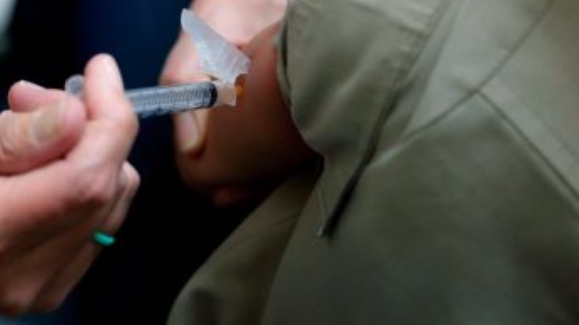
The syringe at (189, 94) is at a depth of 0.593 m.
